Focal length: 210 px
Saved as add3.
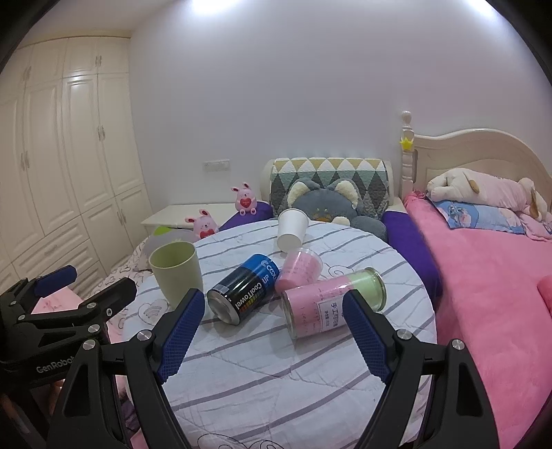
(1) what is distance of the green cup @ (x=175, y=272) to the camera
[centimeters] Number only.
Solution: 27.3
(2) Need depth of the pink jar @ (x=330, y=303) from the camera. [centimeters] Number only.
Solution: 23.7
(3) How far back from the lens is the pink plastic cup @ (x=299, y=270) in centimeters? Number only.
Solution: 31.1
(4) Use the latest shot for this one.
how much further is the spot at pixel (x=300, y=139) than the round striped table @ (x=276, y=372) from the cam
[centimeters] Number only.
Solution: 98.1
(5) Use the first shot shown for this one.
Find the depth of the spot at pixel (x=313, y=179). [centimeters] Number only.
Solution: 109.8
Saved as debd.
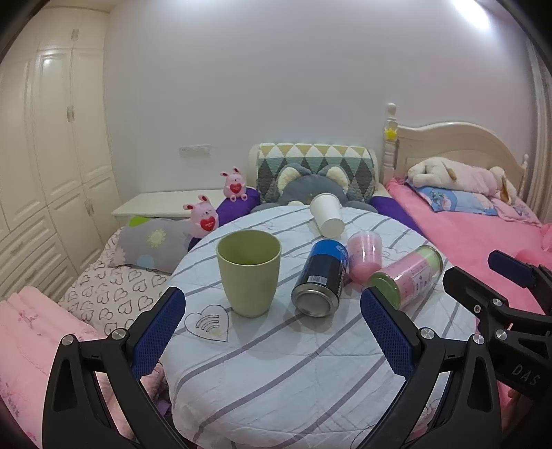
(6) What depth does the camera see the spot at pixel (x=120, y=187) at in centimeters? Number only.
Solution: 162.5
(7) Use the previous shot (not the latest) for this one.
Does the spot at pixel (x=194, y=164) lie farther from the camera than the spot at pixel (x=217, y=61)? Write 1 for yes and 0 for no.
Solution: 1
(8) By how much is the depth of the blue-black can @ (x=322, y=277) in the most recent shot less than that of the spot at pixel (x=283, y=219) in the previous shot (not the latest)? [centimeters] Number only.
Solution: 22.2
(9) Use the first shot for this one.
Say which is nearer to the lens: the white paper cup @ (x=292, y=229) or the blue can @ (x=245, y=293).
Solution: blue can
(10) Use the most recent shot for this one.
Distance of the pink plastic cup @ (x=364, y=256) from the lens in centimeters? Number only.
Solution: 30.0
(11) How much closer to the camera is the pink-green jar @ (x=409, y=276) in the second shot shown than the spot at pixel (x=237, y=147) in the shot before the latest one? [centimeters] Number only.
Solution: 113.4
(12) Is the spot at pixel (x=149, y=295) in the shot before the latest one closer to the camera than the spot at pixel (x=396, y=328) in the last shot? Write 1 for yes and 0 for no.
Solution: 0
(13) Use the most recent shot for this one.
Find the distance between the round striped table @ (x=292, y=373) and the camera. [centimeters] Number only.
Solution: 19.6
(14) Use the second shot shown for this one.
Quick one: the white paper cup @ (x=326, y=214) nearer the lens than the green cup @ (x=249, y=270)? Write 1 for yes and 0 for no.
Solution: 0
